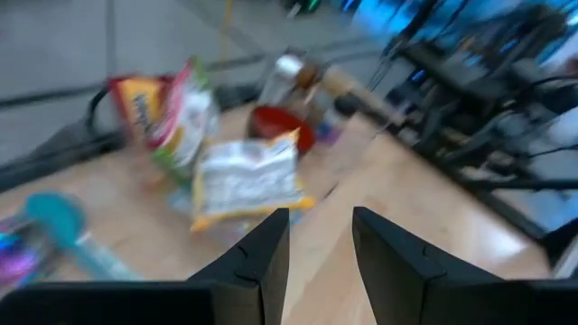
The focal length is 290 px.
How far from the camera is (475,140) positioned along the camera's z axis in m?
0.450

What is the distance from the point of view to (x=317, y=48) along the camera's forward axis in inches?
135.92

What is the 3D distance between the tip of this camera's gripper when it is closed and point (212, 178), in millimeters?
223

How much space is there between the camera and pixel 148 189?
35.6 cm

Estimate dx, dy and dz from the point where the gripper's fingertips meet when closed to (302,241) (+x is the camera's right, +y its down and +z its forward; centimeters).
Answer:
(0.6, 8.6, 29.6)

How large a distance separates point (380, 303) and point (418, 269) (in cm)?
2.5

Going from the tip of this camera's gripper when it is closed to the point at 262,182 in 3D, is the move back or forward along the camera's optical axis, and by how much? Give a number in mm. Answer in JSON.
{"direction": "forward", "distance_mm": 210}

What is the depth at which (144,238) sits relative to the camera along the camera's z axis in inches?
12.26

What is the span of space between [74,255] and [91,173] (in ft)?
0.353

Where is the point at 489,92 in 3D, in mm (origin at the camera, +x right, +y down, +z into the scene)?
(301, -111, 441)

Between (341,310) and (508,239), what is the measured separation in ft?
1.759

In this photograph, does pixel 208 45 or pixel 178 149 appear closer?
pixel 178 149

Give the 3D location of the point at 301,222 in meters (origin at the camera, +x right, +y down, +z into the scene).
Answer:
(0.014, 0.083, 0.428)

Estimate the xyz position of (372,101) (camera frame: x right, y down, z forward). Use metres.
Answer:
(0.245, -0.193, 0.881)

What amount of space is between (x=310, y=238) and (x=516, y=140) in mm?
359

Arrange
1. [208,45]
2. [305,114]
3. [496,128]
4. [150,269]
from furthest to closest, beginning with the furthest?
1. [208,45]
2. [305,114]
3. [496,128]
4. [150,269]

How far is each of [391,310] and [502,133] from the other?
0.490 metres

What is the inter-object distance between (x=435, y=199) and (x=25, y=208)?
68.6 cm

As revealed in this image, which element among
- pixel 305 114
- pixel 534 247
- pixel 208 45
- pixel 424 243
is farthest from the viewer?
pixel 208 45

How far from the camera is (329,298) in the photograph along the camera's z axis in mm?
362

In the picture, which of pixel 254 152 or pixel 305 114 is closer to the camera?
pixel 254 152

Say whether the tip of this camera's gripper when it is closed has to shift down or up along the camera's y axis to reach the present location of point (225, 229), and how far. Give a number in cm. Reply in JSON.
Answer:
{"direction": "down", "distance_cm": 5.4}

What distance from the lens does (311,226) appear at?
432 mm

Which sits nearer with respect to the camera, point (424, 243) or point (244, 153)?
point (424, 243)

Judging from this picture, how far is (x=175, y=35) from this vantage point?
2304 mm

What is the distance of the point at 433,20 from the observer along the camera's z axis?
3.429ft

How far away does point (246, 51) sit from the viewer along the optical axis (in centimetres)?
261.5
